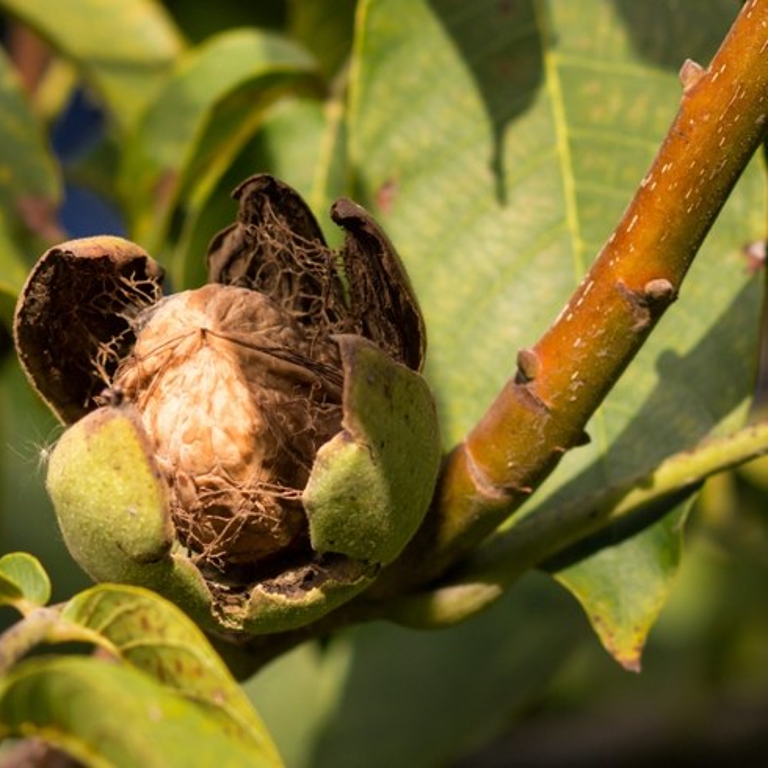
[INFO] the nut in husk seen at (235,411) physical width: 0.053m
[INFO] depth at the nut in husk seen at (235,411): 0.297m
